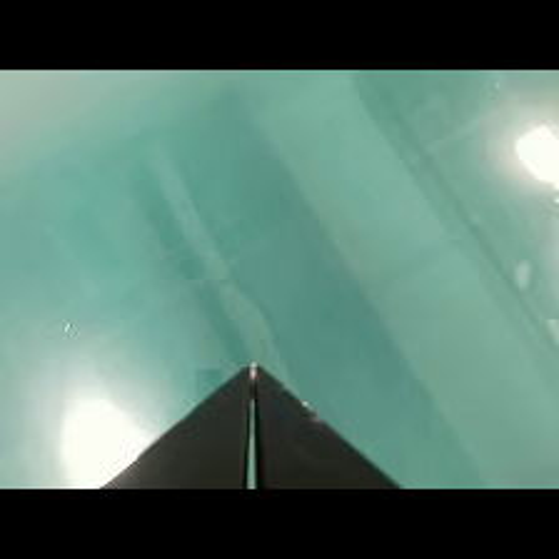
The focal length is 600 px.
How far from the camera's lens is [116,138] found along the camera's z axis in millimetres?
512

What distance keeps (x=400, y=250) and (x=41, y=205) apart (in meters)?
0.300

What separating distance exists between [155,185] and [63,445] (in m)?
0.222

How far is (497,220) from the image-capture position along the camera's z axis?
0.504 meters

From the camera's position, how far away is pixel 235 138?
0.517m

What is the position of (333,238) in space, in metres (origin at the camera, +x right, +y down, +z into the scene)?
(0.060, -0.042, 0.498)

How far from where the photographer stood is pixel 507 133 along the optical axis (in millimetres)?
520

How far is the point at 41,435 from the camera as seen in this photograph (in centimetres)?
46.0

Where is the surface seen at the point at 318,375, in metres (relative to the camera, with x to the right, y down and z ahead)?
(0.045, 0.068, 0.475)

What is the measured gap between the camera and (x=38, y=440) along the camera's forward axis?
1.506ft

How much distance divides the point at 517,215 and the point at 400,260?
10.9 cm

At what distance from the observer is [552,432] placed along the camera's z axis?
471 millimetres

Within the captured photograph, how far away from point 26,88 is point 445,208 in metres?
0.372

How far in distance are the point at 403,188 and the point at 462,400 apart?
181mm

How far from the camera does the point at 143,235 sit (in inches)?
19.54

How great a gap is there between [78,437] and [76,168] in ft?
0.726

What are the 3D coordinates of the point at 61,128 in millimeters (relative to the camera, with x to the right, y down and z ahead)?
(-170, -137, 510)

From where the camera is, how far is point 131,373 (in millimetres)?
471
